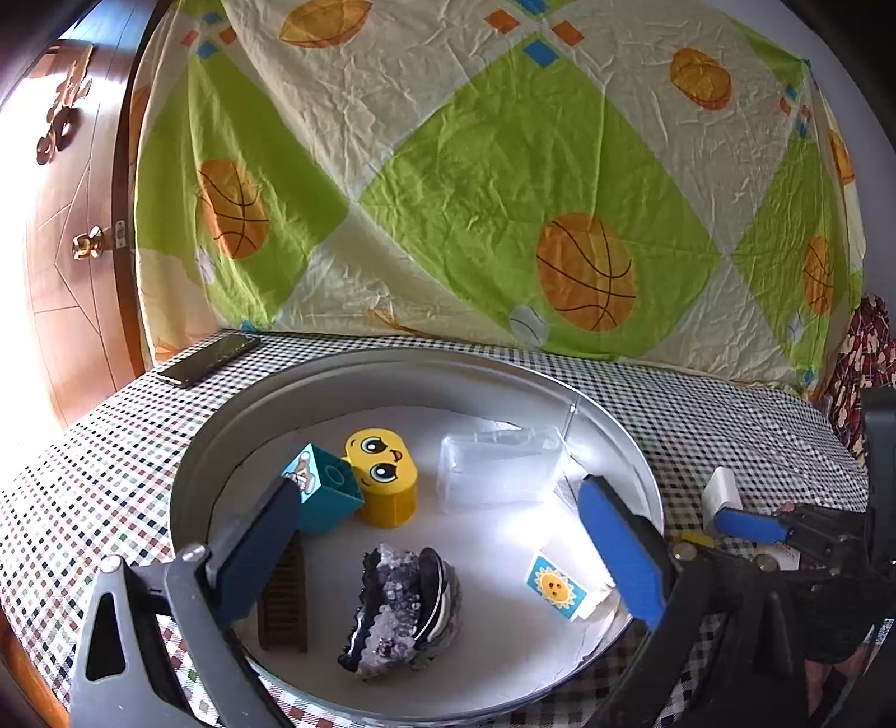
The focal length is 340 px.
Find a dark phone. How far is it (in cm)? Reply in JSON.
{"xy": [228, 347], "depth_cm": 42.7}
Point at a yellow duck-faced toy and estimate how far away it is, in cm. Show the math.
Location: (381, 461)
Edge pixels: (358, 484), (416, 468)
Span in the image = sqrt((416 - 358)^2 + (484 - 468)^2) = 60 px
True span: about 3.6 cm
Depth = focal length * true span / span in the image = 340 * 3.6 / 60 = 20.4 cm
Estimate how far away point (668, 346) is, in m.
0.447
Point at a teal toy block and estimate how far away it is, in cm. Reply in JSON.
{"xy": [331, 494], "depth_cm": 16.1}
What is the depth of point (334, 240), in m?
0.432
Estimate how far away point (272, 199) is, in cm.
39.4
